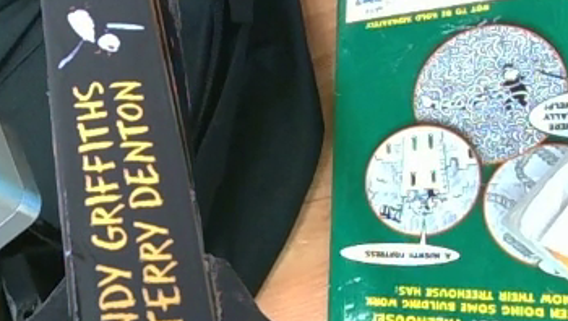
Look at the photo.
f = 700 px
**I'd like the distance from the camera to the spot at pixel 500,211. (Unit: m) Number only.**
0.277

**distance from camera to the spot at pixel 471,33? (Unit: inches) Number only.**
11.6

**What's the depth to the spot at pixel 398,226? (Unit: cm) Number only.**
29.2

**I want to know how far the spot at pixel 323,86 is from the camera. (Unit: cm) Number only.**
34.1

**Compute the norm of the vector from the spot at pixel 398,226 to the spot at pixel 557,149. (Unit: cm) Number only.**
6.3

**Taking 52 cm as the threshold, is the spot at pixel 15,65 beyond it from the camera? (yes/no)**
no

